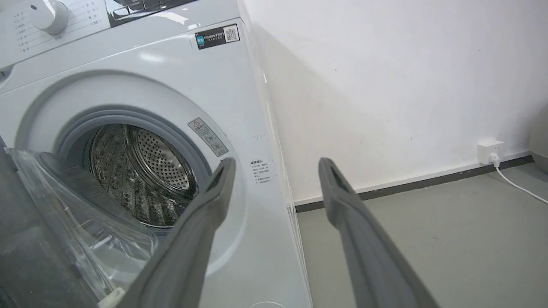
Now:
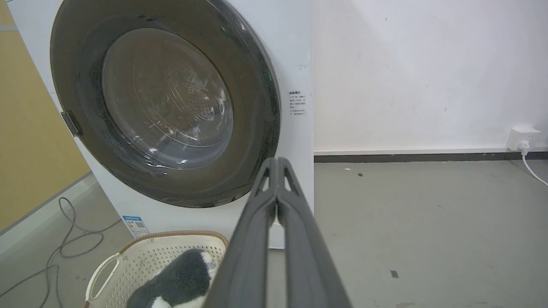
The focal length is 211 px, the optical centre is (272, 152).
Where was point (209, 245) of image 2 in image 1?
out of view
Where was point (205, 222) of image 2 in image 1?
hidden
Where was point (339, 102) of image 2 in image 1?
[311, 149]
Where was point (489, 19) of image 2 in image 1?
[427, 55]
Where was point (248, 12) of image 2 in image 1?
[197, 96]
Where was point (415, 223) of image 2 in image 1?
[413, 261]
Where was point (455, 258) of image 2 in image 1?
[462, 294]
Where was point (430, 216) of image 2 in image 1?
[425, 250]
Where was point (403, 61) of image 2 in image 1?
[361, 103]
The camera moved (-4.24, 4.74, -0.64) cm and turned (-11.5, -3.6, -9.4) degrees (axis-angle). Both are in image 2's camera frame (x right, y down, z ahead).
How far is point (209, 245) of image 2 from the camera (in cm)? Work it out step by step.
Same point in image 1: out of view, so can't triangulate
Estimated depth ≈ 55.5 cm
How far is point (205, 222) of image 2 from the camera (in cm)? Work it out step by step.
Same point in image 1: hidden, so can't triangulate
Estimated depth ≈ 60.7 cm
